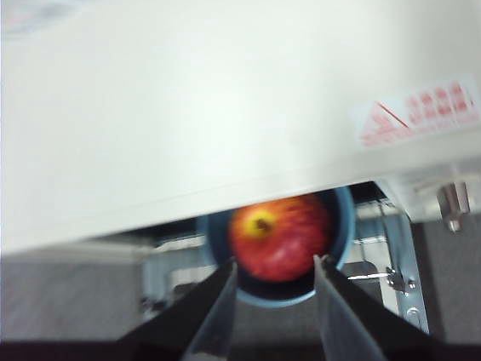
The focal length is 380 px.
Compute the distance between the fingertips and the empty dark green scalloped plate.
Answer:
Not found
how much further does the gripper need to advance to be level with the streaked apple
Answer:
11.7 cm
